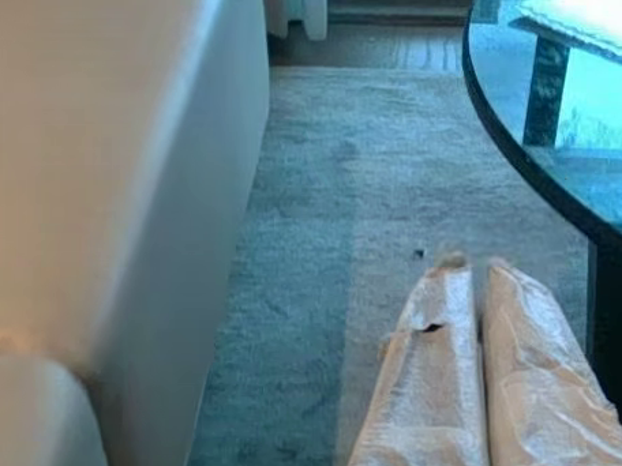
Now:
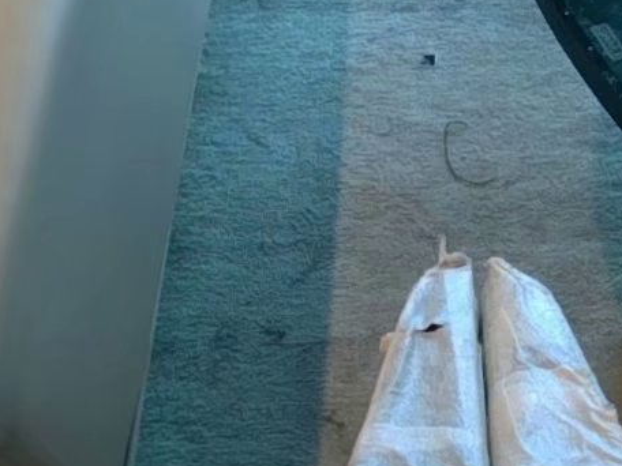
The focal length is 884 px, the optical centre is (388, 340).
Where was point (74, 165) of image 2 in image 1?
[168, 242]
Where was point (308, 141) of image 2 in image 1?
[319, 310]
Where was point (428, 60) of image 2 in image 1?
[419, 254]
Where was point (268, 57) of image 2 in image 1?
[288, 251]
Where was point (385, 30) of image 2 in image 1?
[383, 233]
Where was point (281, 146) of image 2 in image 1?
[297, 313]
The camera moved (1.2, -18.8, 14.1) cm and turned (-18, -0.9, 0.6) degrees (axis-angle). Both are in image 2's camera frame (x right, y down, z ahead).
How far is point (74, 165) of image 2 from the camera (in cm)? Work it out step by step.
Match in image 1: (168, 242)
Lens distortion: small
Corrected for the turn = (168, 242) rotated by (18, 0.9, -0.6) degrees = (161, -56)
Disparity in y = -56 - 165 = -221 px
Pixels from centre = -56 - 340 = -396 px
Depth = (focal length × move down - pixels from centre × move ahead) / disparity = (884 × (-18.8) - (-396) × 14.1) / (-221) = (-16619.2 - (-5583.6)) / (-221) = -11035.6 / (-221) = 49.9 cm
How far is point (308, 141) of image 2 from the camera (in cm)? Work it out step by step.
Match in image 1: (319, 310)
Lens distortion: small
Corrected for the turn = (319, 310) rotated by (18, 0.9, -0.6) degrees = (327, 20)
Disparity in y = 20 - 141 = -121 px
Pixels from centre = 20 - 340 = -320 px
Depth = (focal length × move down - pixels from centre × move ahead) / disparity = (884 × (-18.8) - (-320) × 14.1) / (-121) = (-16619.2 - (-4512)) / (-121) = -12107.2 / (-121) = 100.1 cm
